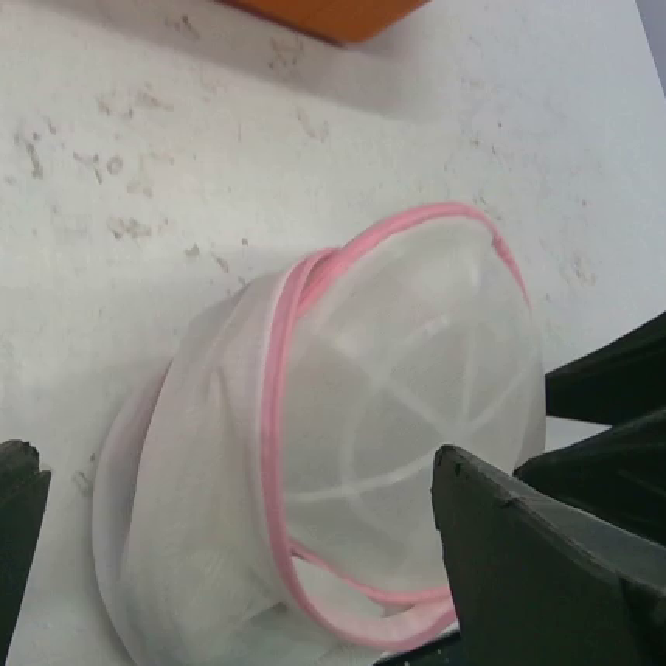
<question>Width of the laundry bag located at (x=272, y=578) please.</question>
<answer>About 19.5 cm, judging by the image.</answer>
